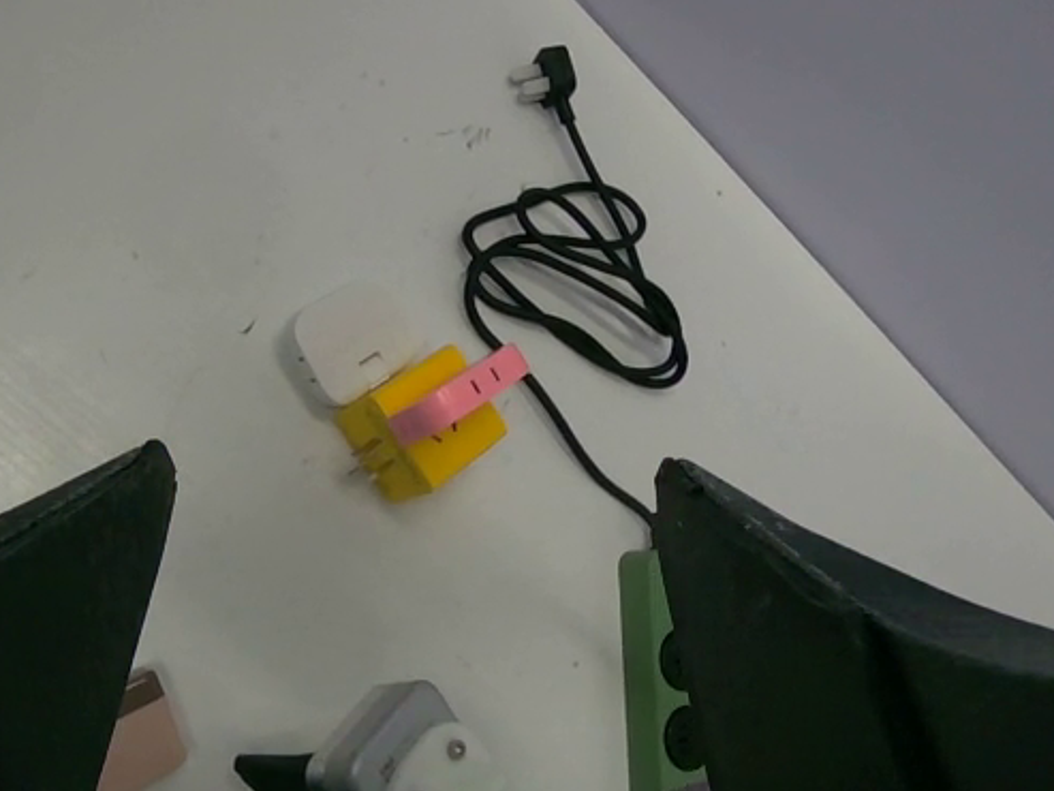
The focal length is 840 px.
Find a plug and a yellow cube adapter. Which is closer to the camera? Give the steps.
Plug: at (546, 80), depth ≈ 58.1 cm
Yellow cube adapter: at (413, 469), depth ≈ 42.9 cm
Compare the depths: 42.9 < 58.1
Closer to the camera: yellow cube adapter
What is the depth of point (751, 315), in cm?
65.4
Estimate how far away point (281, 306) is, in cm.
47.3
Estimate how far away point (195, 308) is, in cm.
45.0
